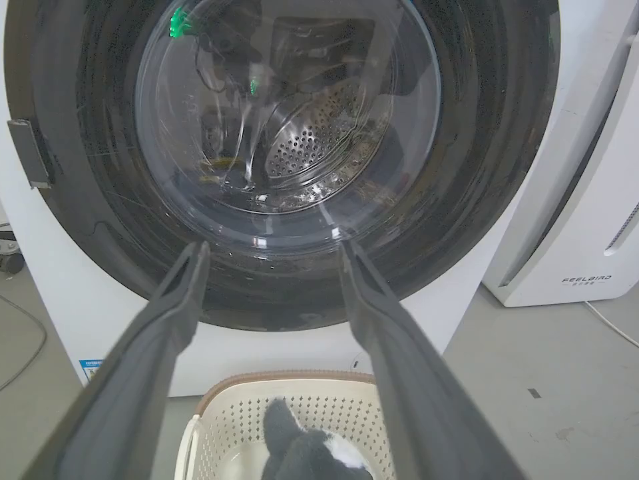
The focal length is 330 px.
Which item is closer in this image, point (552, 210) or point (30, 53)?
point (30, 53)

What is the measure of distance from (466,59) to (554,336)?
0.772 metres

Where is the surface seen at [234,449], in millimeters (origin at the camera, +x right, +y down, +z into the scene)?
(-132, 325, 498)

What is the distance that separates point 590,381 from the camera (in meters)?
0.728

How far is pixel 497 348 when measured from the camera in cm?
78.0

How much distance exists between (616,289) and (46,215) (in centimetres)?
125.1

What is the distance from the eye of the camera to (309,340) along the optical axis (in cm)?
51.4

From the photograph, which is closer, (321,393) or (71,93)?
(71,93)

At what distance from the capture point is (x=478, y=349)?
77.2cm

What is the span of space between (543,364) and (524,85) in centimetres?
67.4

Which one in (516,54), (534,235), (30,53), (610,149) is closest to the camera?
(30,53)

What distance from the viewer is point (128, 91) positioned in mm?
283

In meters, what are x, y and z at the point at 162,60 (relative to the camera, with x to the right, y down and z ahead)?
(-0.147, -0.169, 0.285)

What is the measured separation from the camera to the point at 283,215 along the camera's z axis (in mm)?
427

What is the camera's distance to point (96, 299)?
39.5 cm

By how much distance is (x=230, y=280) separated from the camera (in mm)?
389

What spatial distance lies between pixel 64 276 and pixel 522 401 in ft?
2.674

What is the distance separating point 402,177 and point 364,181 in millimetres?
48

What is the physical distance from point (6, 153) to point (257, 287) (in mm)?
298

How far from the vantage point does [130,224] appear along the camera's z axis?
32.8 centimetres

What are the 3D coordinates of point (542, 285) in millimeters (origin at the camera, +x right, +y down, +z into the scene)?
(536, 110, 842)

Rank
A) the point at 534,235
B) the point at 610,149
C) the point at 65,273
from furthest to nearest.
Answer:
the point at 534,235 > the point at 610,149 > the point at 65,273

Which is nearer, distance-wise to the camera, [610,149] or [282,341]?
[282,341]
